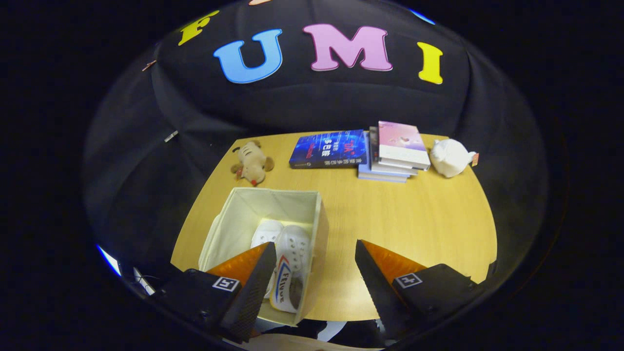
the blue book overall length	26.3 centimeters
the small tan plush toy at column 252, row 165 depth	54.6 centimeters
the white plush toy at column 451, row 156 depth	38.1 centimeters
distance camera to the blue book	53.7 centimeters
